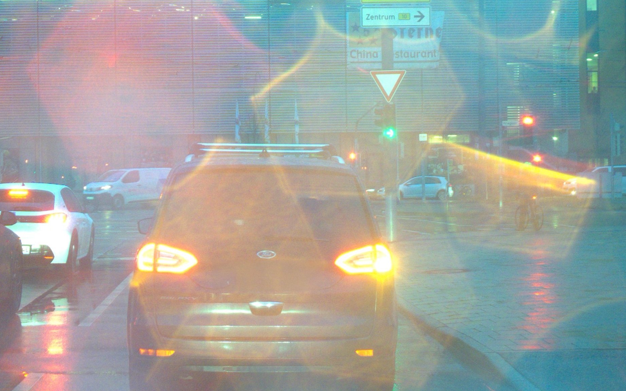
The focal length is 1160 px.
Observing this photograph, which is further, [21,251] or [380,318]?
[21,251]

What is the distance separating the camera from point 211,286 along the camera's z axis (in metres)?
7.17

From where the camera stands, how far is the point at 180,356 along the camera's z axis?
7103 mm

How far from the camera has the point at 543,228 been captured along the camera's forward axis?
103 ft

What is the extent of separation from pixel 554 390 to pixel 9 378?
4266 millimetres

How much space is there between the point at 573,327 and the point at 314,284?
5031mm

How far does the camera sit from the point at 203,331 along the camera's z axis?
716 cm

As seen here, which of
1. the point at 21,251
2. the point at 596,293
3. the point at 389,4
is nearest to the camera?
the point at 596,293

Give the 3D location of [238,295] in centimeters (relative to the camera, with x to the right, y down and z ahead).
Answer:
(-46, 61, 710)

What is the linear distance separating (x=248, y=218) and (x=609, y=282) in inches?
360

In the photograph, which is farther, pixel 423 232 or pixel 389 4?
pixel 389 4

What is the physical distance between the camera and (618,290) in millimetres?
14431

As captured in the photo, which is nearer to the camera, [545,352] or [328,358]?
[328,358]

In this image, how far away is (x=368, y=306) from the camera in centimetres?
719

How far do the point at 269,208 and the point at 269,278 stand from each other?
1.41 ft

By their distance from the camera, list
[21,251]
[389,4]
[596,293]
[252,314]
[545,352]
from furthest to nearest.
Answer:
[389,4], [21,251], [596,293], [545,352], [252,314]

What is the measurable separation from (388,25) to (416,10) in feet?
2.40

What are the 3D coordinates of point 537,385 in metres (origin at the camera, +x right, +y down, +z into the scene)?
(1.69, 1.42, 8.73)

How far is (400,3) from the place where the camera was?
2669 cm

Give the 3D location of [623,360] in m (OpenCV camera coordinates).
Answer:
(2.55, 1.35, 9.55)

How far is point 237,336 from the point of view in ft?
23.4

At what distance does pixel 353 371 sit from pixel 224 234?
1.17 meters

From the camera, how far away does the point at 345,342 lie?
7198 mm
